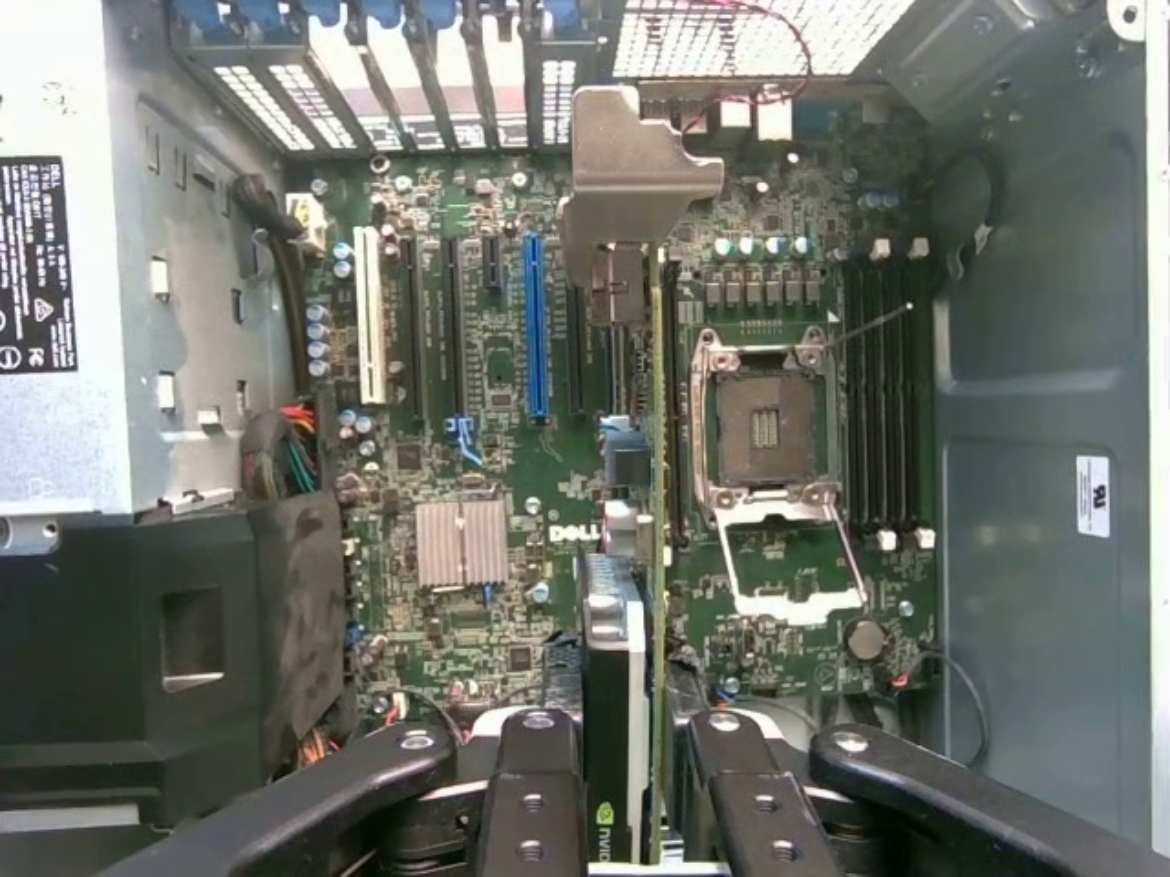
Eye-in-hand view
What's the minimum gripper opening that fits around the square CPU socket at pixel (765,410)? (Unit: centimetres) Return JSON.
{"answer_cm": 5.0}
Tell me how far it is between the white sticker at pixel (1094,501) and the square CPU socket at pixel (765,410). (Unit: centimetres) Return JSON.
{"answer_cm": 14.8}
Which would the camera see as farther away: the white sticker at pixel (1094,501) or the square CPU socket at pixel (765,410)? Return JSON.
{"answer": "square CPU socket"}
